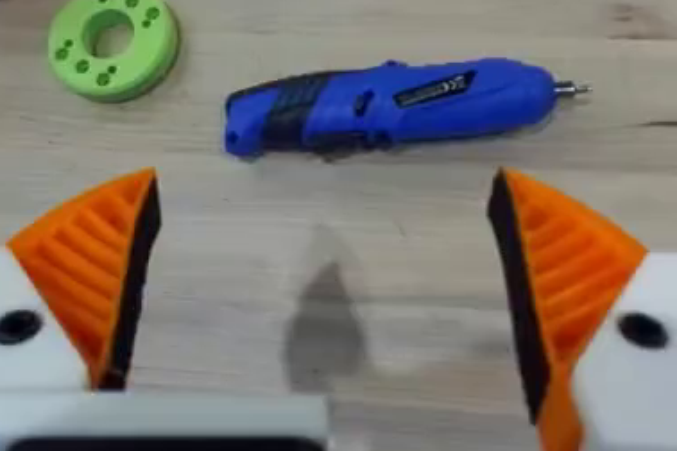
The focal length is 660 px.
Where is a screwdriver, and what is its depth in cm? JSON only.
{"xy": [396, 106], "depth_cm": 39.0}
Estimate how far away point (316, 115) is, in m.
0.400
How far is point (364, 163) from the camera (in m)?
0.427
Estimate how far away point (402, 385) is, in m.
0.384
